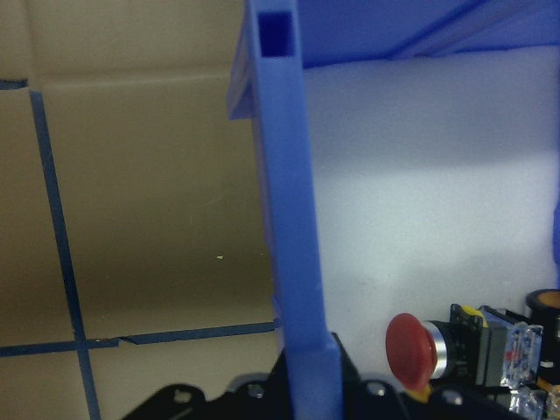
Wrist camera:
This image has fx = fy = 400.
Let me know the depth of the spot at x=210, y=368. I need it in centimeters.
Approx. 38.1 centimeters
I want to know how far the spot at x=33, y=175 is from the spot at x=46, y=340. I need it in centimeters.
Approx. 15.2 centimeters
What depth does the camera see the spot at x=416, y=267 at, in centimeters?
Approx. 23.9 centimeters
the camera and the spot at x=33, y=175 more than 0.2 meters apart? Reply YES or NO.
YES
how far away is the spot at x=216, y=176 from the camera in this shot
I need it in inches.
Approx. 13.8 inches
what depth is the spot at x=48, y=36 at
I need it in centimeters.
Approx. 32.6 centimeters
